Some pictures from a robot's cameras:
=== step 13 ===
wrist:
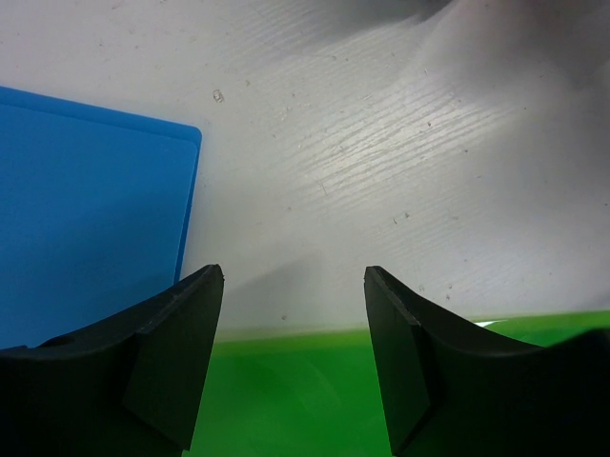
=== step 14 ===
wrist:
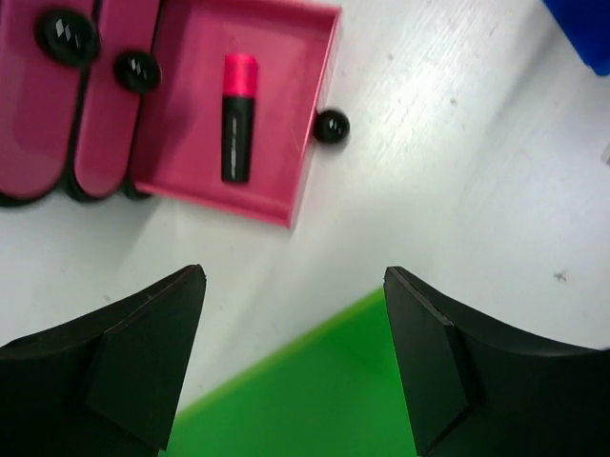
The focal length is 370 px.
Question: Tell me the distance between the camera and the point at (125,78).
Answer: Approx. 244 millimeters

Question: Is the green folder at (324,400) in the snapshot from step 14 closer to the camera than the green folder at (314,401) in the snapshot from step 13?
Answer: No

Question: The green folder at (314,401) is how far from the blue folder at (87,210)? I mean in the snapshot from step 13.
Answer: Approx. 165 millimeters

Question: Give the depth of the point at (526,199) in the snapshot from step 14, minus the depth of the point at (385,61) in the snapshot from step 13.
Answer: 91 millimeters

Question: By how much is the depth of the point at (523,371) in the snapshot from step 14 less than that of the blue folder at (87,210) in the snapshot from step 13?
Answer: 139 millimeters

